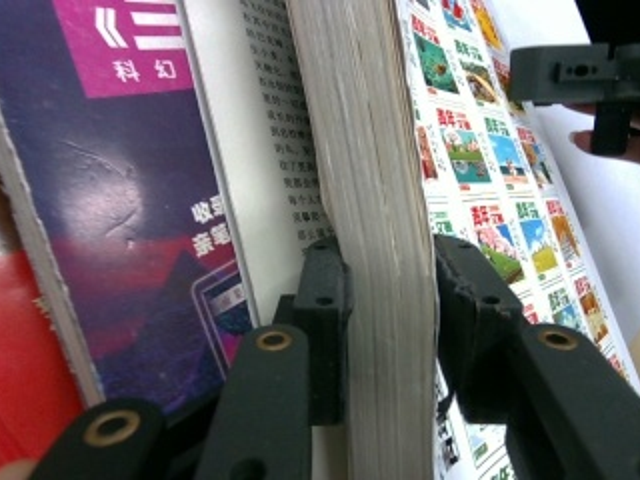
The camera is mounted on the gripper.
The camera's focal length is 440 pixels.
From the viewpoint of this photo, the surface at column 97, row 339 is 8.2 centimetres away.
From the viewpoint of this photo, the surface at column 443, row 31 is 19.6 centimetres away.
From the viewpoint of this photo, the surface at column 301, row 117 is 10.9 centimetres away.
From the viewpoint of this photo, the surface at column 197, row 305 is 9.6 centimetres away.
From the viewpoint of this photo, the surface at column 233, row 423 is 5.3 centimetres away.
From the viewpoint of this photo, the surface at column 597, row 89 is 18.5 centimetres away.
